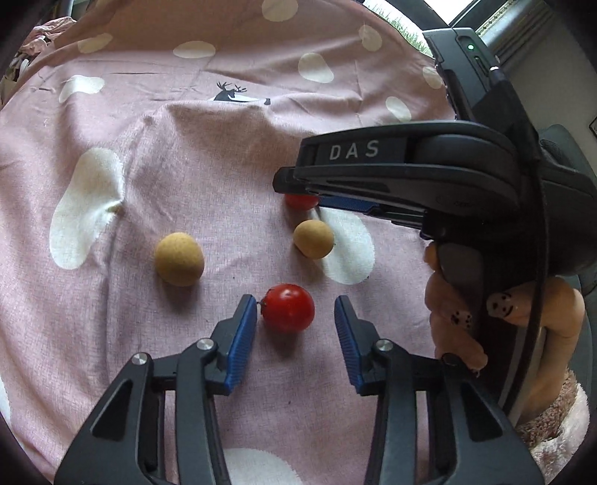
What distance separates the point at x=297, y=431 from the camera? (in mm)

roughly 98 mm

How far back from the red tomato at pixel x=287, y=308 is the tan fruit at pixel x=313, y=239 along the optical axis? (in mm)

roughly 36 mm

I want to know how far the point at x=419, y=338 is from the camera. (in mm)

roughly 161 mm

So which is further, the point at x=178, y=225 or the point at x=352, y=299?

the point at x=352, y=299

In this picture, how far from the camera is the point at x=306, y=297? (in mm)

roughly 115 mm

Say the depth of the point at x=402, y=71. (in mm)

roughly 369 mm

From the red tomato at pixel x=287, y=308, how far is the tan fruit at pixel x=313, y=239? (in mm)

roughly 52 mm

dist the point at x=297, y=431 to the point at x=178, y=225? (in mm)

roughly 139 mm

